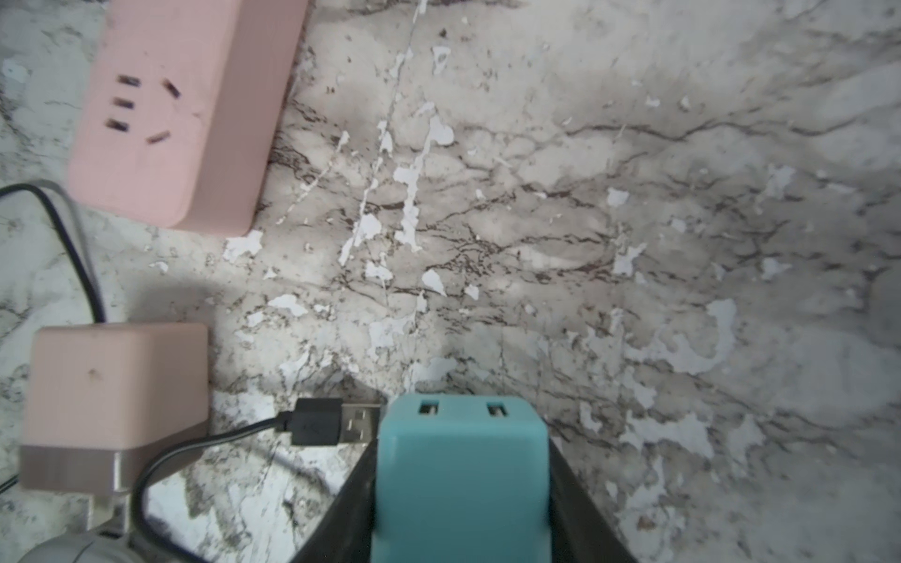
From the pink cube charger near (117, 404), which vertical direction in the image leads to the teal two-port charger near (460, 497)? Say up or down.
Down.
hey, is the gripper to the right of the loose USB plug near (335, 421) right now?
Yes.
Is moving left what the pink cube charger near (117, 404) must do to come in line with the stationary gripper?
No.
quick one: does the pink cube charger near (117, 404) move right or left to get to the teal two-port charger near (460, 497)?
Right.
